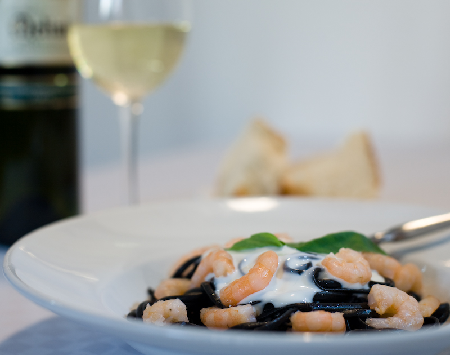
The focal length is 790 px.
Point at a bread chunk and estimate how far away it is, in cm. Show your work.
Position in the image: (337, 172)
Endpoints: (282, 185), (375, 162)
Apparent size = √((375 - 282)² + (185 - 162)²) = 96 px
Actual size ≈ 8.8 cm
Distance = focal length × actual size / apparent size = 790 × 8.8 / 96 = 72.4 cm
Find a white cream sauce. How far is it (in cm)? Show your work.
Position in the image: (283, 276)
Endpoints: (210, 274), (382, 281)
Apparent size = √((382 - 210)² + (281 - 274)²) = 172 px
Actual size ≈ 8.5 cm
Distance = focal length × actual size / apparent size = 790 × 8.5 / 172 = 39.0 cm
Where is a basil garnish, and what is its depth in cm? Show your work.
Position in the image: (313, 244)
Endpoints: (235, 243), (385, 253)
Apparent size = √((385 - 235)² + (253 - 243)²) = 150 px
Actual size ≈ 7.7 cm
Distance = focal length × actual size / apparent size = 790 × 7.7 / 150 = 40.6 cm
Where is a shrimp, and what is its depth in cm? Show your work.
Position in the image: (396, 271)
Endpoints: (363, 253), (422, 286)
Apparent size = √((422 - 363)² + (286 - 253)²) = 68 px
Actual size ≈ 3.6 cm
Distance = focal length × actual size / apparent size = 790 × 3.6 / 68 = 41.8 cm
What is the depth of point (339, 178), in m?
0.720
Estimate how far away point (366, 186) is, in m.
0.720
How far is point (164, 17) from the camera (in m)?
0.607
